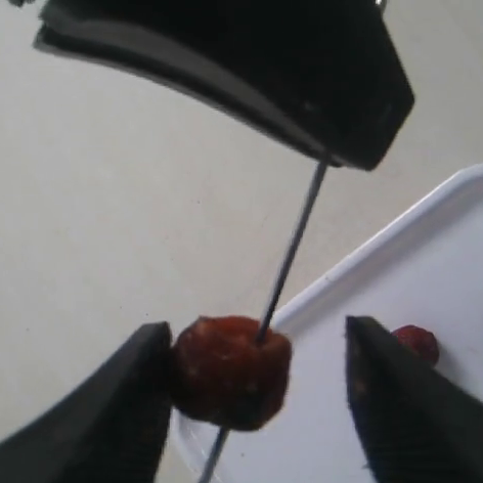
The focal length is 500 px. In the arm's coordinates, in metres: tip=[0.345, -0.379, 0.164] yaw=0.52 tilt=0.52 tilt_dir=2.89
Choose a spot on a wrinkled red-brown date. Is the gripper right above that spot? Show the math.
Wrinkled red-brown date: at (228, 384)
Spot straight below the gripper: (255, 356)
Offset right in the image ≈ -0.001 m
Offset up in the image ≈ -0.003 m
Image right, in the arm's axes = (cos(yaw), sin(yaw)) = (cos(0.52), sin(0.52)) = (0.868, 0.497)
Image up, in the arm's axes = (-sin(yaw), cos(yaw)) = (-0.497, 0.868)
Move = offset right × image right + offset up × image up = -0.001 × (0.868, 0.497) + (-0.003) × (-0.497, 0.868) = (0.001, -0.003) m
New position = tip + move = (0.345, -0.379) + (0.001, -0.003) = (0.346, -0.382) m
Length of the move = √(0.001² + (-0.003)²) = 0.003 m
Lined up (within 0.02 m)? 0.003 < 0.02, so yes
